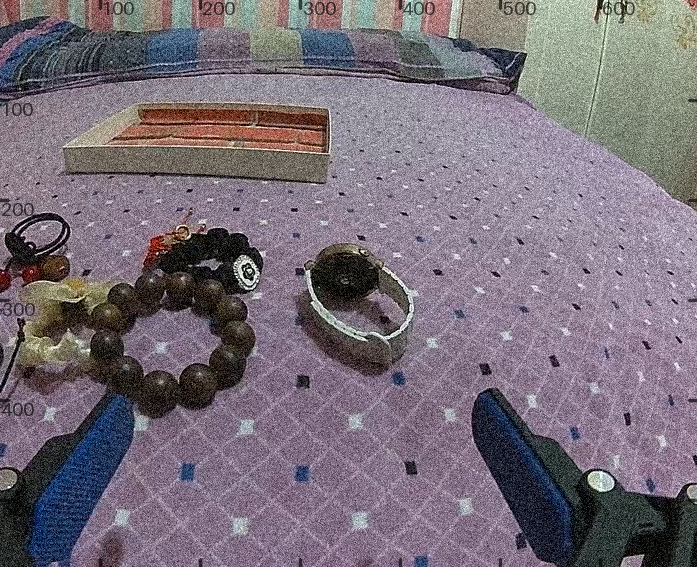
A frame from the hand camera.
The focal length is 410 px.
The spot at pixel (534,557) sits 149 mm from the camera.
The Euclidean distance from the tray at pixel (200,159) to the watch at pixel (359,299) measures 268 mm.
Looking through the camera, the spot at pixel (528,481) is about 78 mm away.
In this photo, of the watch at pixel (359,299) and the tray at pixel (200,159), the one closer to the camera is the watch.
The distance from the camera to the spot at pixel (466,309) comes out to 277 mm.
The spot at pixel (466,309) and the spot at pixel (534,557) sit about 170 mm from each other.
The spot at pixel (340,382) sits 215 mm from the camera.
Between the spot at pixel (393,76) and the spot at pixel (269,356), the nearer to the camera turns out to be the spot at pixel (269,356).
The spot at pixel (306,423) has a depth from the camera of 195 mm.
